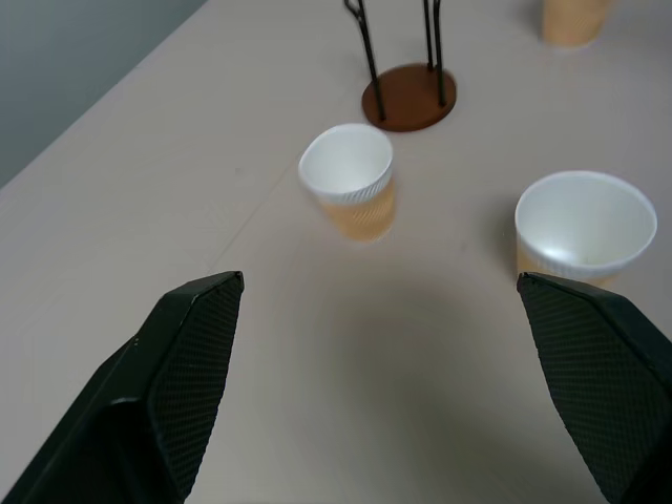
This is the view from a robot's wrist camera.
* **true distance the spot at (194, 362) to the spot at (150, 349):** 1.0cm
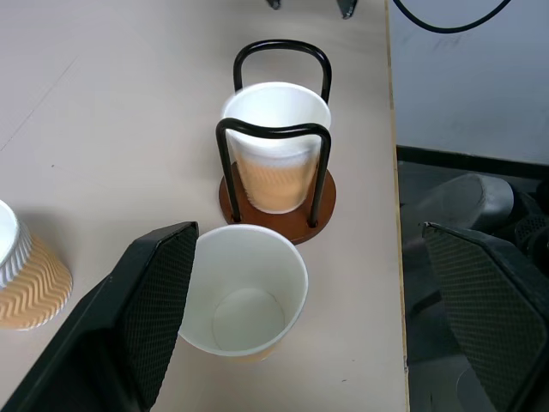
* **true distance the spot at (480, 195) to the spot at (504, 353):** 36.9cm
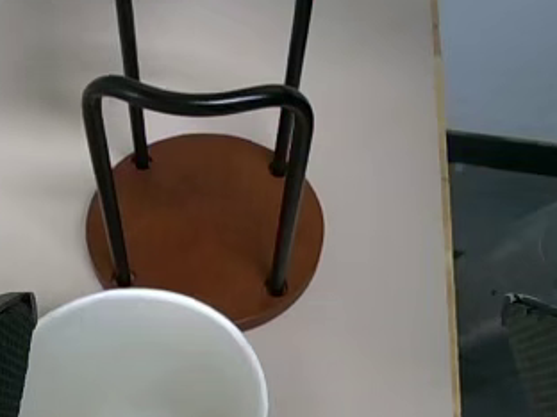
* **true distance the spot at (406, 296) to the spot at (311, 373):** 5.5cm
